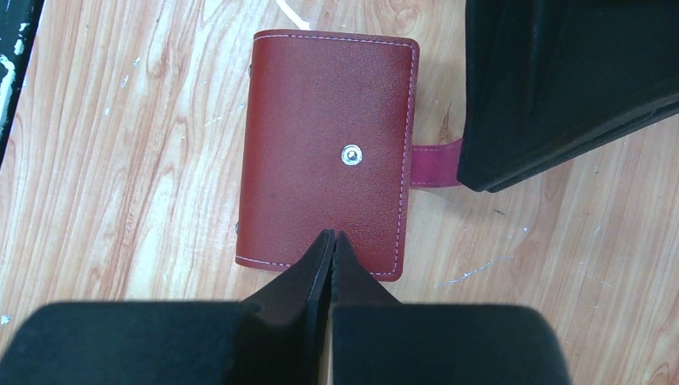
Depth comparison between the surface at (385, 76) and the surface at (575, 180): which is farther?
The surface at (575, 180)
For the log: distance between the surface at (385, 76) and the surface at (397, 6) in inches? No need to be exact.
2 in
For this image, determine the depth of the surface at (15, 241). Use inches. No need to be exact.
7 in
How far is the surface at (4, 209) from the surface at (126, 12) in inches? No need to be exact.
4 in
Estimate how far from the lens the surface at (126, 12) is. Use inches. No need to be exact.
7 in
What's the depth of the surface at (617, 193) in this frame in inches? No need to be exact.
8 in
